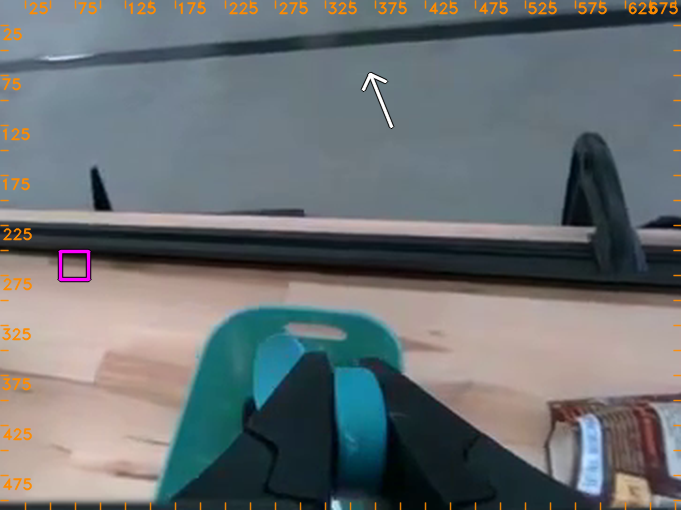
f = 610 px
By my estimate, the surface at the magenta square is 1.5 ft from the camera.
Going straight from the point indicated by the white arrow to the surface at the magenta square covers 5.0 ft.
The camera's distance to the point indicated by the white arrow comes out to 6.0 ft.
